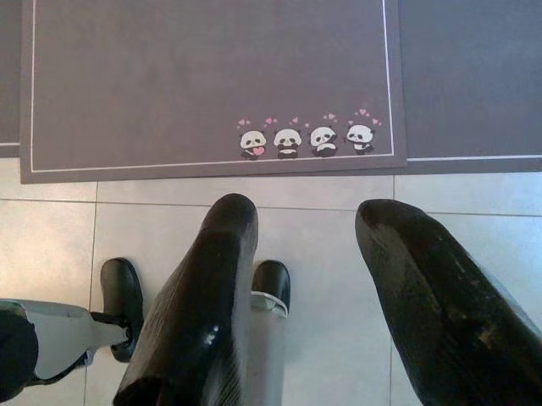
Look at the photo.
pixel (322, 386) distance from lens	60.4 centimeters
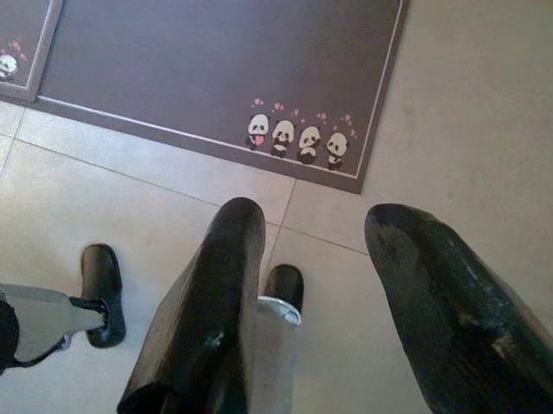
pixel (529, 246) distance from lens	61.5 centimeters
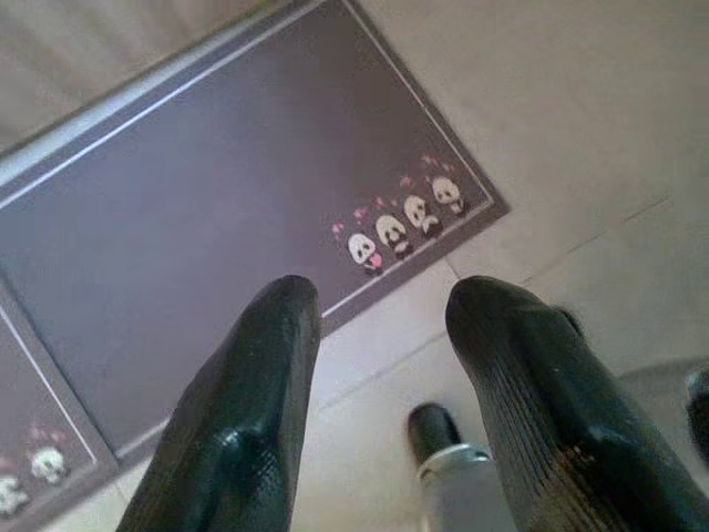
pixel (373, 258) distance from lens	65.3 centimeters
